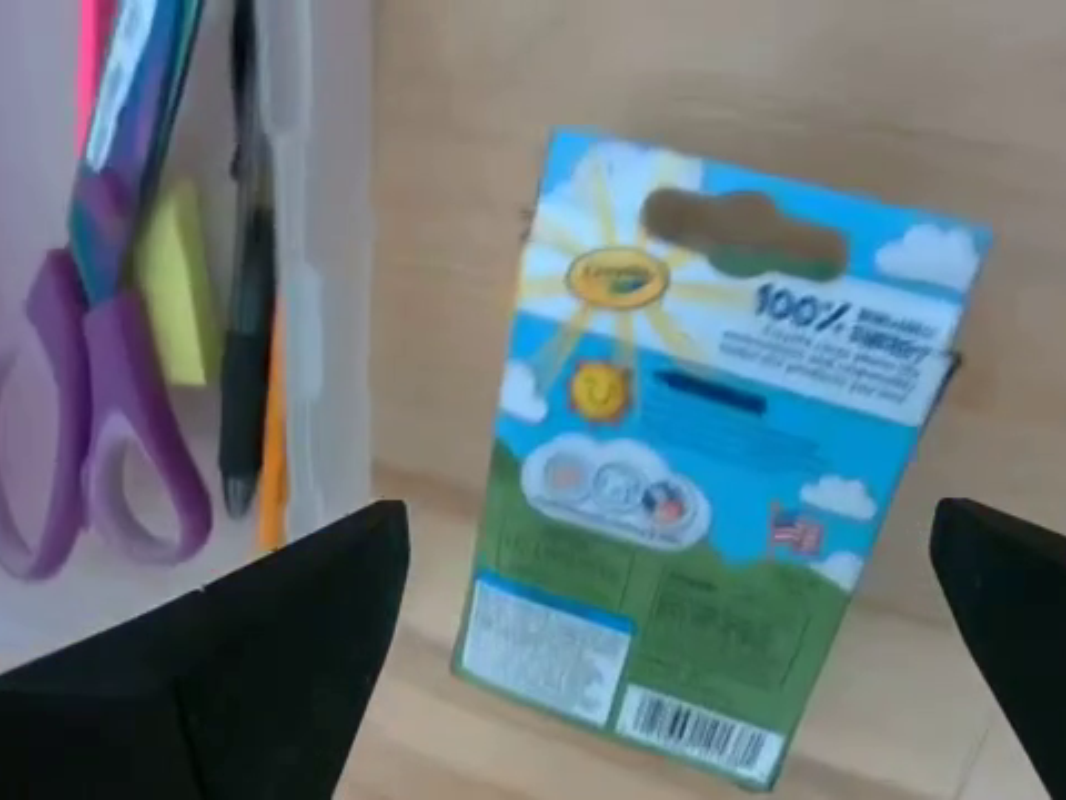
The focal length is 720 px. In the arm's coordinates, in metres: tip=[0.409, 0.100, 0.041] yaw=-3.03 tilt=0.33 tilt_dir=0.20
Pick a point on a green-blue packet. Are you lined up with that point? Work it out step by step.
Green-blue packet: pixel (720, 481)
Where the gripper would land: (692, 478)
Gap right in the image ≈ 0.005 m
Gap up in the image ≈ -0.001 m
Image right, in the arm's axes = (cos(yaw), sin(yaw)) = (cos(-3.03), sin(-3.03)) = (-0.994, -0.111)
Image up, in the arm's axes = (-sin(yaw), cos(yaw)) = (0.111, -0.994)
Move = gap right × image right + gap up × image up = 0.005 × (-0.994, -0.111) + (-0.001) × (0.111, -0.994) = (-0.005, 0.000) m
Target = tip + move = (0.409, 0.100) + (-0.005, 0.000) = (0.404, 0.100) m
Length of the move = √((-0.005)² + 0.000²) = 0.005 m
Lined up (within 0.02 m)? 0.005 < 0.02, so yes
